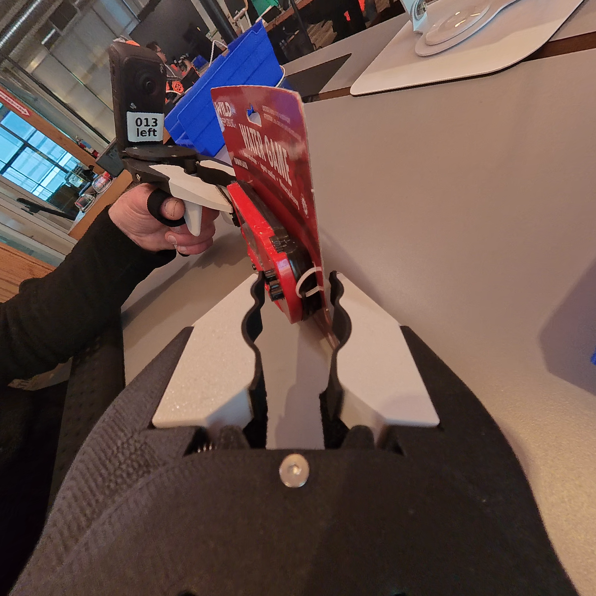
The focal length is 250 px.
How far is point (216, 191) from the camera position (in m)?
0.226

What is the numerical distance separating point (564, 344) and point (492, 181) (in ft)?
0.391

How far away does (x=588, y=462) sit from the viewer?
9.6 cm

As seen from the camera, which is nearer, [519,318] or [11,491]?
[519,318]

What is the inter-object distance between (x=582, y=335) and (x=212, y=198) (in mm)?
252

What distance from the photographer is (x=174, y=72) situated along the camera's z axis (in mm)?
2868

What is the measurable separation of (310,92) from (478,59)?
1.001 ft

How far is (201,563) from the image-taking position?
3.9 centimetres

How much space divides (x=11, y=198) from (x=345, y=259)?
6191mm

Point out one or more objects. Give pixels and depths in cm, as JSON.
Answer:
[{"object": "white mat", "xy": [451, 58], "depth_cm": 26.3}, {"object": "toy", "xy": [258, 232], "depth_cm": 14.9}]

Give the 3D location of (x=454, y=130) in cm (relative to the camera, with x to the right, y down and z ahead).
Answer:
(13.6, -14.5, 21.7)

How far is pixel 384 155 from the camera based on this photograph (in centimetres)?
25.3

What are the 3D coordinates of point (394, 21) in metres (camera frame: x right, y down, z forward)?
(0.156, -0.448, 0.405)

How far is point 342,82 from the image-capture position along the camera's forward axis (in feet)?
1.315

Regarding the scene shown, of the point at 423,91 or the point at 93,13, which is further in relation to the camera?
the point at 93,13

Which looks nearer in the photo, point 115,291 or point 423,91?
point 423,91

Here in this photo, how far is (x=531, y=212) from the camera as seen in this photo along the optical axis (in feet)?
0.494

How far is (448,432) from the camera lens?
0.060 m
